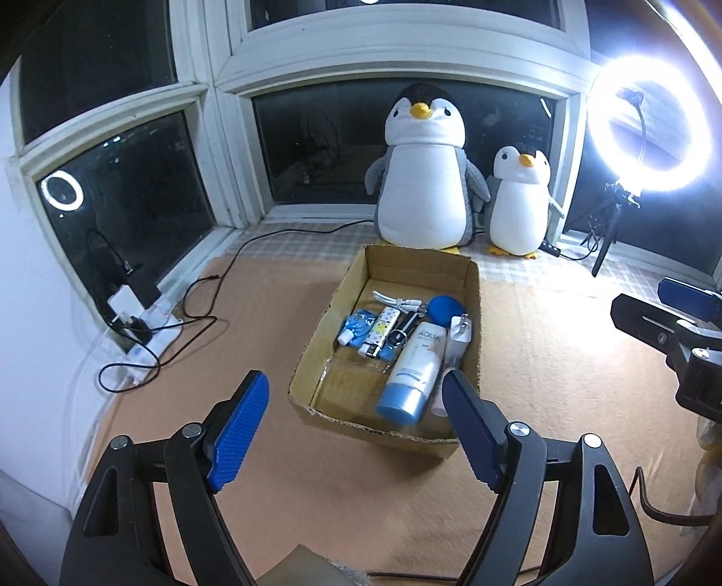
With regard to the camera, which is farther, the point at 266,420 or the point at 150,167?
the point at 150,167

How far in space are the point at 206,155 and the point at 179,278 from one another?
274mm

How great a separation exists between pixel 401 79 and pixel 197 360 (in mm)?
592

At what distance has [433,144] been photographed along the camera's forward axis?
36.8 centimetres

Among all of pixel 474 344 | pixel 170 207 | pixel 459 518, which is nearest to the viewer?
pixel 459 518

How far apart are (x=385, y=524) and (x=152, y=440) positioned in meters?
0.298

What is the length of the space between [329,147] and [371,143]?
9.3 cm

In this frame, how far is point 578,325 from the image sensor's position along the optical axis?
0.330 m

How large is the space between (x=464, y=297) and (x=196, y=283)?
48.2 centimetres

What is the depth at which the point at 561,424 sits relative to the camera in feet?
0.761

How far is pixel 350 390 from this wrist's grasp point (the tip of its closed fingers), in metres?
0.180

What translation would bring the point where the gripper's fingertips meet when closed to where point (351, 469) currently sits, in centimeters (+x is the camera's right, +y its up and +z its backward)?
(-0.5, -13.3, -10.6)

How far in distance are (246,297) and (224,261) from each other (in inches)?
5.71

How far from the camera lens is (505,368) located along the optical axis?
30.2cm

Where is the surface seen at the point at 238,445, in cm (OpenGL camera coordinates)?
(-4.0, -5.0, -7.9)

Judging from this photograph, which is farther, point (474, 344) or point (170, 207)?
point (170, 207)

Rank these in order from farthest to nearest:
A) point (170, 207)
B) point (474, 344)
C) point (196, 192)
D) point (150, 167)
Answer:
point (196, 192)
point (170, 207)
point (150, 167)
point (474, 344)

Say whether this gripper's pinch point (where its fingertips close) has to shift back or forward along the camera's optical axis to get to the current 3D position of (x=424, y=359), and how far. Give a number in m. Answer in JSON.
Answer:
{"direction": "forward", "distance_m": 0.156}

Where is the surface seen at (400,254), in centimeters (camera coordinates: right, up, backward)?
(6.4, 6.6, -40.0)

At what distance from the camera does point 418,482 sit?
0.724 ft

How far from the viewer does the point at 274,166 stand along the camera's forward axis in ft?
1.935

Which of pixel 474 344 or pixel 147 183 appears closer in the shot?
pixel 474 344

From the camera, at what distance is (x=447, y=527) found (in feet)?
0.595

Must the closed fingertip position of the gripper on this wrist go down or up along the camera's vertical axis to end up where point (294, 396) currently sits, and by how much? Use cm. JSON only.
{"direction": "down", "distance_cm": 5.9}

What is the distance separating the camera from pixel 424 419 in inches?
10.38

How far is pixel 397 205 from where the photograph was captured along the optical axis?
1.446 feet

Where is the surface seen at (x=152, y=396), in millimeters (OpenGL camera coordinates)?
(-291, -138, -299)
